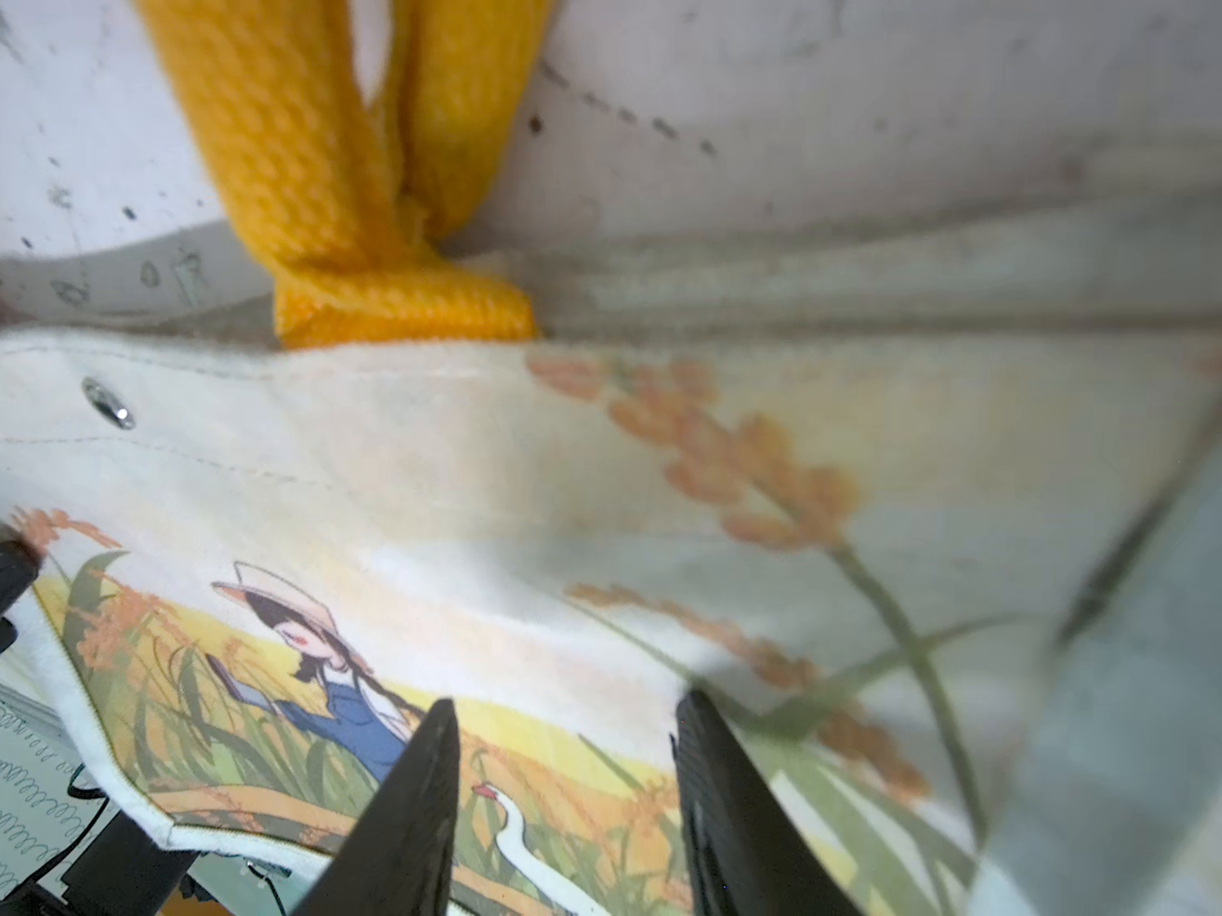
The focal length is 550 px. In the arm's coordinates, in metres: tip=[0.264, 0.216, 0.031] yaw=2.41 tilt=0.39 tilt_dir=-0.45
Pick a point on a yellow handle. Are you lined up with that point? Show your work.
Yellow handle: pixel (343, 181)
Where the gripper would land: (587, 673)
Error right in the image ≈ -0.020 m
Error up in the image ≈ 0.084 m
Image right, in the arm's axes = (cos(yaw), sin(yaw)) = (cos(2.41), sin(2.41)) = (-0.744, 0.668)
Image up, in the arm's axes = (-sin(yaw), cos(yaw)) = (-0.668, -0.744)
Move = error right × image right + error up × image up = -0.020 × (-0.744, 0.668) + 0.084 × (-0.668, -0.744) = (-0.041, -0.076) m
Target = tip + move = (0.264, 0.216) + (-0.041, -0.076) = (0.223, 0.140) m
Distance to move = √((-0.041)² + (-0.076)²) = 0.086 m
Lined up (within 0.02 m)? 0.086 ≥ 0.02, so no
